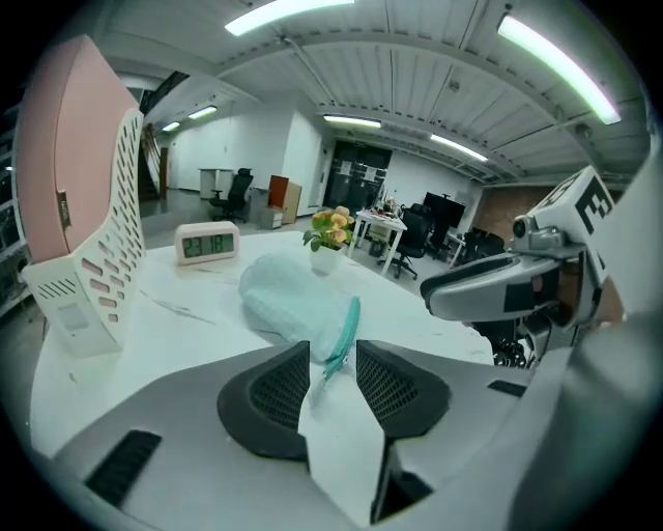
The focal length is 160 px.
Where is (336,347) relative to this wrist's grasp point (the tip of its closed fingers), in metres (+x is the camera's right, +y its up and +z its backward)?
(-0.003, -0.046, -0.064)

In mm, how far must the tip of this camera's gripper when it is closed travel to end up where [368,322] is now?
158

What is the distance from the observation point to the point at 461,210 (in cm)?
326.4

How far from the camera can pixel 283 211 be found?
2.924m

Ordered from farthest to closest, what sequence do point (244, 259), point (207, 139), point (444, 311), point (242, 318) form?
point (207, 139) > point (244, 259) > point (242, 318) > point (444, 311)

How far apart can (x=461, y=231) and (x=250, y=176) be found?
5.342 meters

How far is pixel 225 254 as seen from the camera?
30.7cm

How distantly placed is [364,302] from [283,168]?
324.5 centimetres

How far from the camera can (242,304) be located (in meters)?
0.220

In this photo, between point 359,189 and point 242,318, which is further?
point 359,189

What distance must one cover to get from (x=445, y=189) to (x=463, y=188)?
21.67 inches

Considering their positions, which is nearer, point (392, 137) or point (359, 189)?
point (392, 137)

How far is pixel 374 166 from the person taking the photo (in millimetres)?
4057

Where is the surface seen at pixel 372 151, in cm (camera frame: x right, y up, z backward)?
(118.8, 331.1, -392.0)

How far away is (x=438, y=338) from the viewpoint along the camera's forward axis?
0.243 meters

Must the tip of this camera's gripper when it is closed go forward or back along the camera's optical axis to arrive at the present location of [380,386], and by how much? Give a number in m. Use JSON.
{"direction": "back", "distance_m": 0.029}

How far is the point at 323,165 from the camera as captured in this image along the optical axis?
159.44 inches

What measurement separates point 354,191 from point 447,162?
8.946 feet

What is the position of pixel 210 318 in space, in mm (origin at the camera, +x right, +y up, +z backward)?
(-168, -75, -179)

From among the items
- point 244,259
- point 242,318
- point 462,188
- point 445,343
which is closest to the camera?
point 242,318

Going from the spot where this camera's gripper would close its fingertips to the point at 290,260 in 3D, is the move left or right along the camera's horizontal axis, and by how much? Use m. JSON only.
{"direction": "left", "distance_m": 0.076}

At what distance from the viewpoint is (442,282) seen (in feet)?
0.389

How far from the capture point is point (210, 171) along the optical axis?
8.898ft

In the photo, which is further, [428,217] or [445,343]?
[428,217]

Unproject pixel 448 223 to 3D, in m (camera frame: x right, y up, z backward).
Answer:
(3.012, 1.075, -3.441)

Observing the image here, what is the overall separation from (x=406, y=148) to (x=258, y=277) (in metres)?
4.898

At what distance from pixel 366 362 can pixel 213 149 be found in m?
4.812
